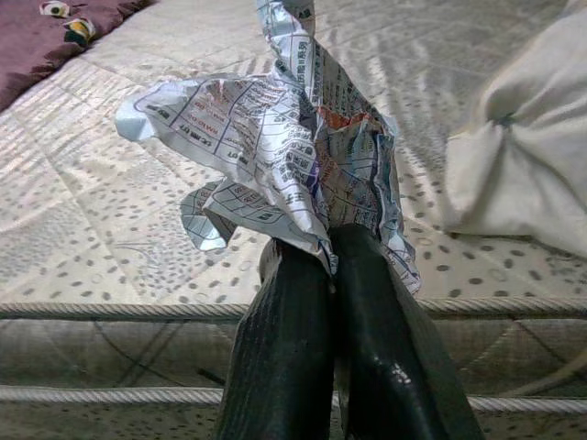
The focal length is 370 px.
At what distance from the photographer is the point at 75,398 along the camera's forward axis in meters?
0.296

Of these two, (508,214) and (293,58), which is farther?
(508,214)

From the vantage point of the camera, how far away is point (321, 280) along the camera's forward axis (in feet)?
0.224

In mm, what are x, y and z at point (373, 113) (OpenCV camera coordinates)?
(29, -38, 134)

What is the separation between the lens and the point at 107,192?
39.7cm

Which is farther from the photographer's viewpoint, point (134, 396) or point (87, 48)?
point (87, 48)

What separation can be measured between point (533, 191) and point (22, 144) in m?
0.626

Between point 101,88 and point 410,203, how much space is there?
0.605 metres

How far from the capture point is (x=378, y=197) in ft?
0.409

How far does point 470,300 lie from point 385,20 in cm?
65.9

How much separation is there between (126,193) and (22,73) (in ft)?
1.824

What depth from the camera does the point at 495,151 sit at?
0.269 metres

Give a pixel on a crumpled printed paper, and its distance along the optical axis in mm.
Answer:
[293, 156], 92 mm

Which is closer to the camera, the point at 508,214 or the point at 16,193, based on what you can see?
the point at 508,214

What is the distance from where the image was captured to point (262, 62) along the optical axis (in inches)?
25.05

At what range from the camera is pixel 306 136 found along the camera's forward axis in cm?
9.8

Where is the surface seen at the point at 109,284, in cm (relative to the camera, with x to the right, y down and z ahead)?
(-14.6, 5.2, 29.4)

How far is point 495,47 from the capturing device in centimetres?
55.7
